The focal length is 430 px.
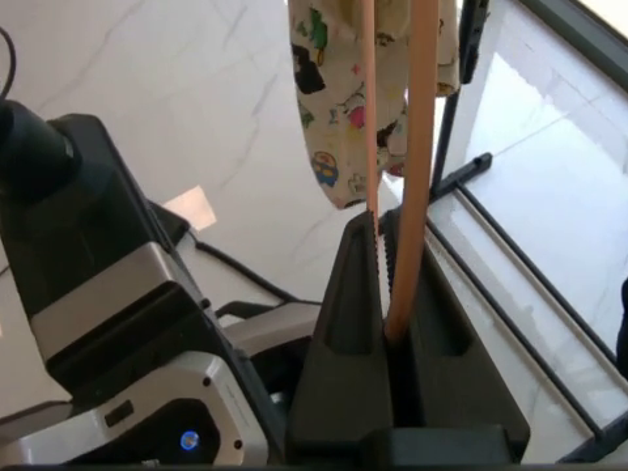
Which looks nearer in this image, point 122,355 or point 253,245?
point 122,355

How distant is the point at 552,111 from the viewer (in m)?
1.204

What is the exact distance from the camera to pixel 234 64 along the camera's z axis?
1.354m

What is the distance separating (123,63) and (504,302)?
4.601 feet

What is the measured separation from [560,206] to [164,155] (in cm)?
114.9

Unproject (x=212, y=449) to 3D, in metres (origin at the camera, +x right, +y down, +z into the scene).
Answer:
(-0.089, 0.188, 0.377)

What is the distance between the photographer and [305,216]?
118.1 centimetres

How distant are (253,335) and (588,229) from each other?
892 millimetres

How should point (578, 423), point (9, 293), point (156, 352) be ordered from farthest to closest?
point (9, 293)
point (578, 423)
point (156, 352)

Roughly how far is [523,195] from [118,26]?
145.8 centimetres

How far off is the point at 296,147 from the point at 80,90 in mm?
775

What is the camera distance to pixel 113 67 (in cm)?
145.0

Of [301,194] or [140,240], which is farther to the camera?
[301,194]

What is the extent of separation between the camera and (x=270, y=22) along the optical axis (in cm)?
138.7

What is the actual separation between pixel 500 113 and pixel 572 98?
218 millimetres

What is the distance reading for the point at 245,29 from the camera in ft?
4.582

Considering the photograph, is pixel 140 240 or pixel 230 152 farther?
pixel 230 152

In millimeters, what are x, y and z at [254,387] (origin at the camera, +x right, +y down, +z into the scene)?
(-59, 152, 426)

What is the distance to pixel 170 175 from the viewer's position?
4.217 ft

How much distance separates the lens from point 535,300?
1.021 m

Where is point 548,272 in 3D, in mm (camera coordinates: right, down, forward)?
(602, 95, 1041)

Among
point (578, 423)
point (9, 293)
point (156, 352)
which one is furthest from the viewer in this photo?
point (9, 293)

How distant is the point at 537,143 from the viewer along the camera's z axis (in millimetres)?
1179
